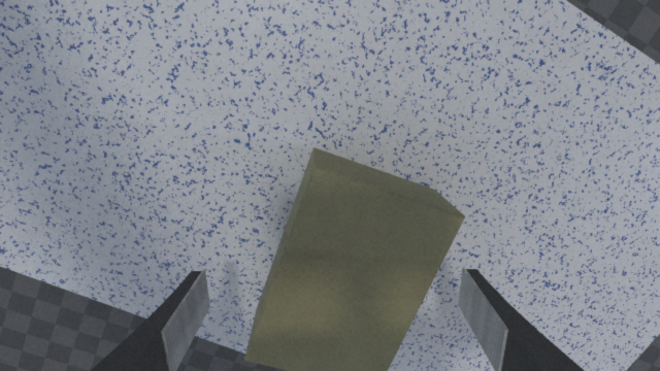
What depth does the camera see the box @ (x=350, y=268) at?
about 0.125 m

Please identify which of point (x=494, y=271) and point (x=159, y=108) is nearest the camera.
point (x=159, y=108)

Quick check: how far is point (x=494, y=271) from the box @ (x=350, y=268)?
about 0.087 m

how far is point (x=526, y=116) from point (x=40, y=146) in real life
about 0.204 m

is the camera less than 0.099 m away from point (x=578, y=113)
no

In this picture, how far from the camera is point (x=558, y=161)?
about 0.154 m

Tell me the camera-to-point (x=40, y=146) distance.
about 0.139 m

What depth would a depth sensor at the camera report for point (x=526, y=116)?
about 0.147 m

